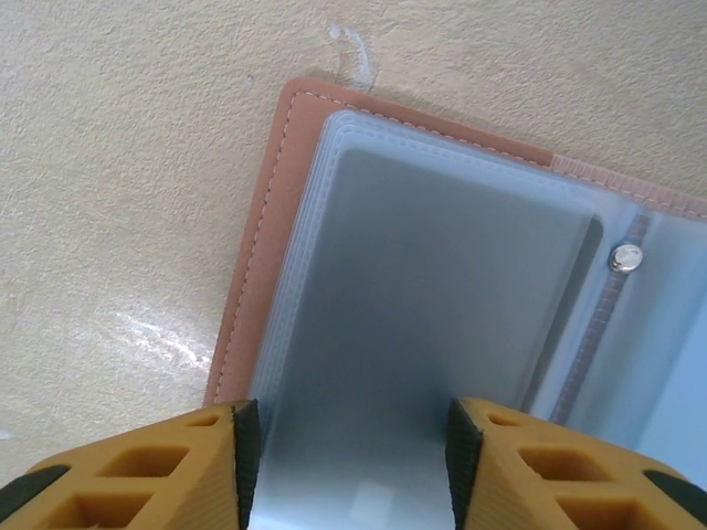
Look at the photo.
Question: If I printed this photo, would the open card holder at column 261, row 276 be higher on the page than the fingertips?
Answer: yes

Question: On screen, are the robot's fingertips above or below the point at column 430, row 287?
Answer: below

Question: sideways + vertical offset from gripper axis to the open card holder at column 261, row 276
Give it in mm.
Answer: left: 22 / up: 24

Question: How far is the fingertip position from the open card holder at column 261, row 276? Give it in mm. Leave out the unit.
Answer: 38

